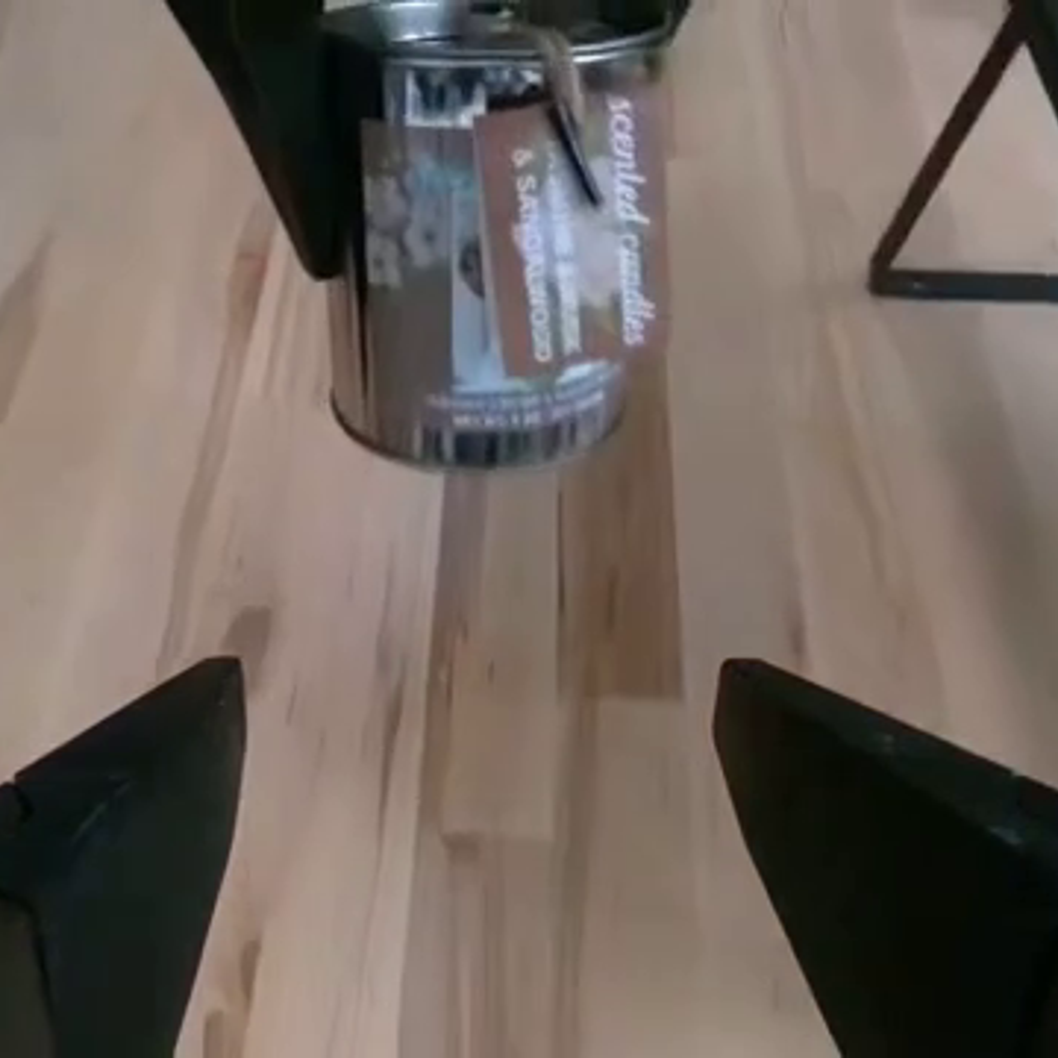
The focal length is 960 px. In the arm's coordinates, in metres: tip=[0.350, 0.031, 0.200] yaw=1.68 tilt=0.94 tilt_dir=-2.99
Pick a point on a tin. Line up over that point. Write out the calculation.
Tin: at (501, 265)
Going straight down, the gripper lands at: (481, 975)
Offset right in the picture ~ 0.006 m
Offset up in the picture ~ 0.099 m
Picture right, in the arm's axes = (cos(yaw), sin(yaw)) = (cos(1.68), sin(1.68)) = (-0.109, 0.994)
Picture up, in the arm's axes = (-sin(yaw), cos(yaw)) = (-0.994, -0.109)
Move = offset right * picture right + offset up * picture up = 0.006 * (-0.109, 0.994) + 0.099 * (-0.994, -0.109) = (-0.099, -0.005) m
Goal = tip + move = (0.350, 0.031) + (-0.099, -0.005) = (0.251, 0.026) m
Length of the move = sqrt((-0.099)**2 + (-0.005)**2) = 0.099 m
Lined up before moving (within 0.02 m)? 0.099 >= 0.02, so no
